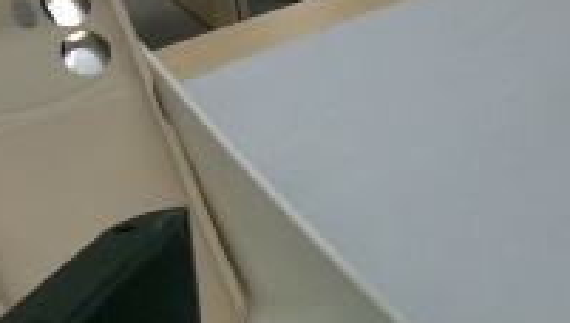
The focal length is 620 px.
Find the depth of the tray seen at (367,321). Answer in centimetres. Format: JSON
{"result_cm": 16.1}
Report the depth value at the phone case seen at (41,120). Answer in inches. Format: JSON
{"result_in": 10.2}
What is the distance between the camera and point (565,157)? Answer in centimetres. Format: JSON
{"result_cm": 32.4}
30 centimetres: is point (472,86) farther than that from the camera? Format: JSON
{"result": true}
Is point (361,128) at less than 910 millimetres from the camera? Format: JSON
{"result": true}
